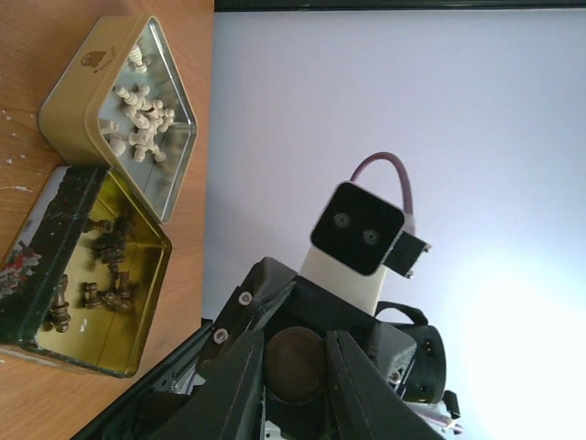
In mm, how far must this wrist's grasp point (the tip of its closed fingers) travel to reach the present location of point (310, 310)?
93

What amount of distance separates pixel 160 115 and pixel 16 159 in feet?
0.770

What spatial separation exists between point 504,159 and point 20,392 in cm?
86.0

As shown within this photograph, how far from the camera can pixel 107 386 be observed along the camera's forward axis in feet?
1.432

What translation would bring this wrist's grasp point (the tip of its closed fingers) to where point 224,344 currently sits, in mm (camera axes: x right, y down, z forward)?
(-31, 21, 67)

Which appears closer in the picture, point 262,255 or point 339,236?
point 339,236

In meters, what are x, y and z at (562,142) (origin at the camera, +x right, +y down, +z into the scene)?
(0.560, -0.161, 0.728)

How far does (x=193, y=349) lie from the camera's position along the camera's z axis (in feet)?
2.350

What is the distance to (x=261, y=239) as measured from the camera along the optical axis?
0.809 metres

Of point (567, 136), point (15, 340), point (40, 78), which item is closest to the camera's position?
point (15, 340)

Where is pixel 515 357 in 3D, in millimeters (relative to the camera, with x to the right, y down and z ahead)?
(476, 287, 749)

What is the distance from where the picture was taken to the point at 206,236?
2.692ft

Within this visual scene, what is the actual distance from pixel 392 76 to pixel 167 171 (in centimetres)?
54.3

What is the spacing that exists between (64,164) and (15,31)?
0.377 ft

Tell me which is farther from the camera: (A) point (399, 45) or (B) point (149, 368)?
(A) point (399, 45)

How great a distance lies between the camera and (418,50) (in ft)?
2.547

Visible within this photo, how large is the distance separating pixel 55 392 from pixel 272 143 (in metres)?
0.605

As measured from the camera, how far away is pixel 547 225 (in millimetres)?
733

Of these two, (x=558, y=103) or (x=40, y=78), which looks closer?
(x=40, y=78)

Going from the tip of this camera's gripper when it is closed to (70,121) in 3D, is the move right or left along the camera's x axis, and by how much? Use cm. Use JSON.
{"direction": "left", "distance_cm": 19.5}

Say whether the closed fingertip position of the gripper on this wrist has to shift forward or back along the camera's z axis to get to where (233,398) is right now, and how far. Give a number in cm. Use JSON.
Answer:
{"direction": "back", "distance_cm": 3.4}

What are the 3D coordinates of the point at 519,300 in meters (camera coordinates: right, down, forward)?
(0.481, 0.166, 0.743)

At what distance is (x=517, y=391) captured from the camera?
2.466 feet

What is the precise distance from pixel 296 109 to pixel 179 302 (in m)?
0.478

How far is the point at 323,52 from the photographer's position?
2.629 feet

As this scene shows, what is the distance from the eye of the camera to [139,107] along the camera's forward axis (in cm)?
45.0

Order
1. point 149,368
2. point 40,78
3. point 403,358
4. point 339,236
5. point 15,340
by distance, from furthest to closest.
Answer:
point 149,368
point 40,78
point 15,340
point 339,236
point 403,358
